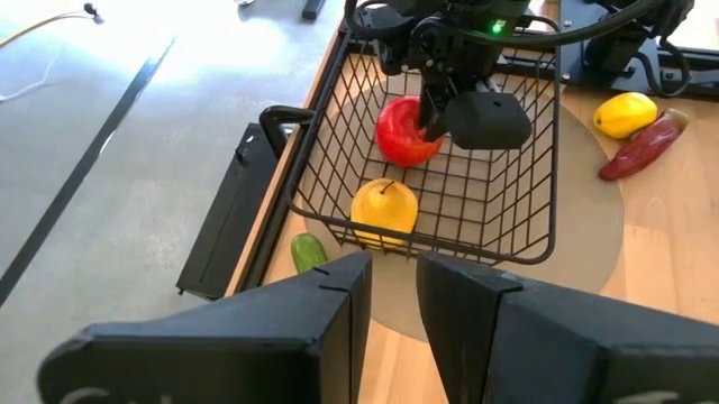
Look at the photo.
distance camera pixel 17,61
73.6 in
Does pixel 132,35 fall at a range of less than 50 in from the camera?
no
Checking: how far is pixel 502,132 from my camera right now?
11.1 in
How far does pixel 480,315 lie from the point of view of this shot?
2.8 in
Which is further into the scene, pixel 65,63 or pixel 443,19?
pixel 65,63
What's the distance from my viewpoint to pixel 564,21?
20.3 in
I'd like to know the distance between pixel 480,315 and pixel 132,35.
95.4 in
